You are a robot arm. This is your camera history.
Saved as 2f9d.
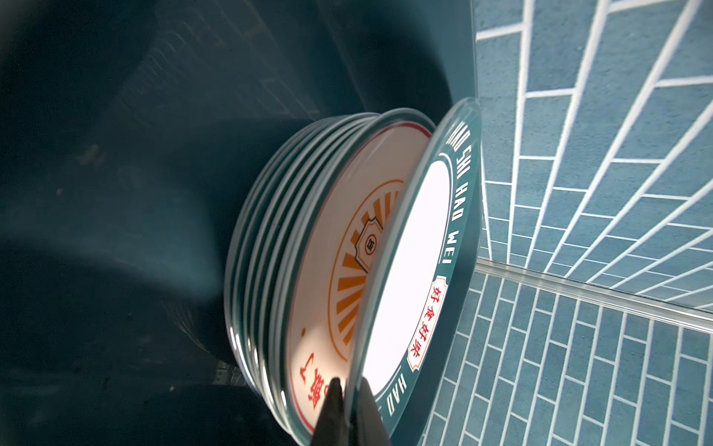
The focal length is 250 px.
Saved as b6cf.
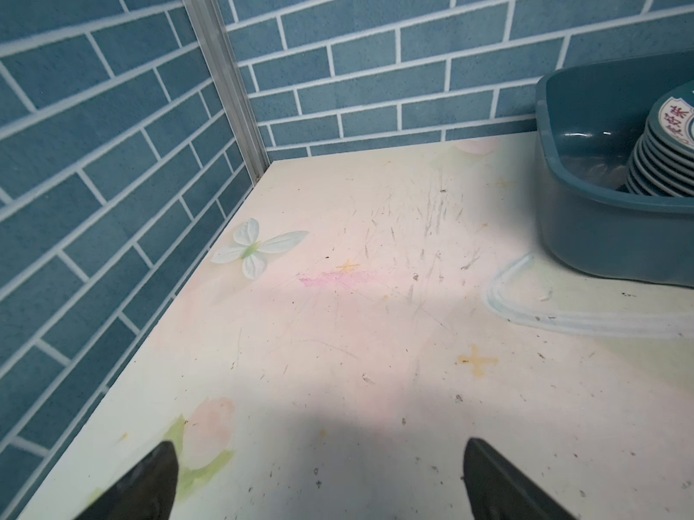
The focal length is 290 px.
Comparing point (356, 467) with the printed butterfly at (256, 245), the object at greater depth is the printed butterfly at (256, 245).
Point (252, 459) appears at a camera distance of 18cm.
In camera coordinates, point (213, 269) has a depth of 32cm.
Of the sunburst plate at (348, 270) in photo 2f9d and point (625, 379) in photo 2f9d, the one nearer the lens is the sunburst plate at (348, 270) in photo 2f9d.
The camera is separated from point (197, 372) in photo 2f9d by 12cm.
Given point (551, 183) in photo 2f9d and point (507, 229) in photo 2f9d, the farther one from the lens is point (507, 229) in photo 2f9d.
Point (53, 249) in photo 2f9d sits 8cm from the camera.
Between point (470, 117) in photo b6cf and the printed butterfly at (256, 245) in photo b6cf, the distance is 34cm.
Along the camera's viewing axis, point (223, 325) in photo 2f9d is 13cm out.
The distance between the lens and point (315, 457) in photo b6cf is 17cm.
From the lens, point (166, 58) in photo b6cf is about 38cm away.
